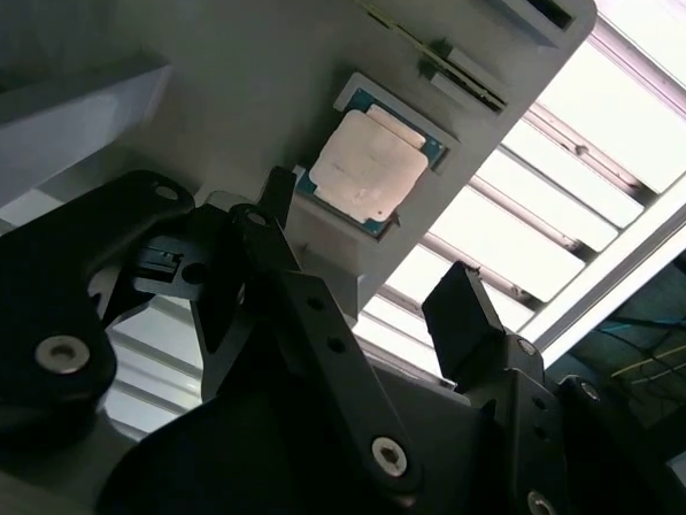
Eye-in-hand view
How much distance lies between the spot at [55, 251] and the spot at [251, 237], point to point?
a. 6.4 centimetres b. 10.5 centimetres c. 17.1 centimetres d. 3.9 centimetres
d.
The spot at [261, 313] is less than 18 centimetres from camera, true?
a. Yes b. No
a.
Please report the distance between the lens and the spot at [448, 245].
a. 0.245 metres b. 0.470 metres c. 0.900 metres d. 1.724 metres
a.
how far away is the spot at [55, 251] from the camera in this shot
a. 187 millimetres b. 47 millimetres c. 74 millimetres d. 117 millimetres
c.
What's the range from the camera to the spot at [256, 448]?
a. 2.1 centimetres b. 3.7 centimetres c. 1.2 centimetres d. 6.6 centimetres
d.
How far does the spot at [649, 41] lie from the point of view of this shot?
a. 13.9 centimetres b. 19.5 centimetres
b.
